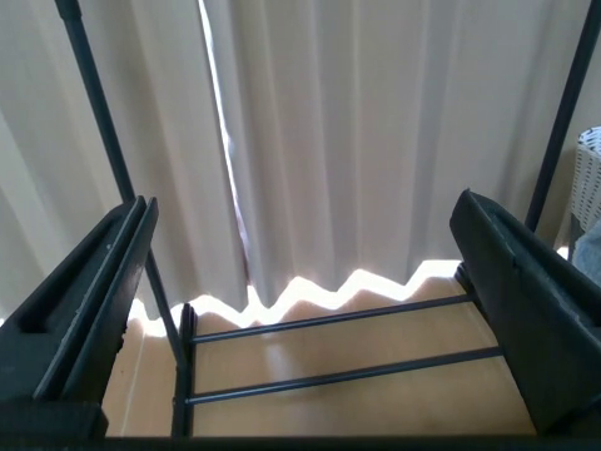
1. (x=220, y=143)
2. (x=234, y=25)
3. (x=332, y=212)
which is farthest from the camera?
(x=332, y=212)

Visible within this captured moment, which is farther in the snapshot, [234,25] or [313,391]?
[313,391]

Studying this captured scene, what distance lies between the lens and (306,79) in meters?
0.750

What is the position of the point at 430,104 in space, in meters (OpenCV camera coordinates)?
(0.257, -0.243, 0.829)

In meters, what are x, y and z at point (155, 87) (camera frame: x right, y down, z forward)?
(-0.276, -0.265, 0.754)

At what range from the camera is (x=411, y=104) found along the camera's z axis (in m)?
0.814

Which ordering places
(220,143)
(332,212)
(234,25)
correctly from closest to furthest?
(234,25), (220,143), (332,212)

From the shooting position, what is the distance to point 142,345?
100.0cm

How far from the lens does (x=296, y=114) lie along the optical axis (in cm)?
79.6

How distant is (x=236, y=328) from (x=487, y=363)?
1.928 feet

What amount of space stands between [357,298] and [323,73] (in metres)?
0.584

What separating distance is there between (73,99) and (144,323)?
0.591 metres

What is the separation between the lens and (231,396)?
875 millimetres

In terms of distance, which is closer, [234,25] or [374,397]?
[234,25]

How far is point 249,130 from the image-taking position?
0.787 meters

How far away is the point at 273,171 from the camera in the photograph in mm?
864

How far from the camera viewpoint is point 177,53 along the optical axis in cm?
69.6

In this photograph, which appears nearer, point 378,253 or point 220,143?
point 220,143

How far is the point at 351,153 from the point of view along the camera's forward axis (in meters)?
0.871

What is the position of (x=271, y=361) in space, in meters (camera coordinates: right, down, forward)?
(-0.071, 0.316, 0.950)

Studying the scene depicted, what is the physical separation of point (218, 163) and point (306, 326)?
465mm

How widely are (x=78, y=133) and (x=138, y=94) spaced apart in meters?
0.145

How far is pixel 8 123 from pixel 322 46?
0.587 m
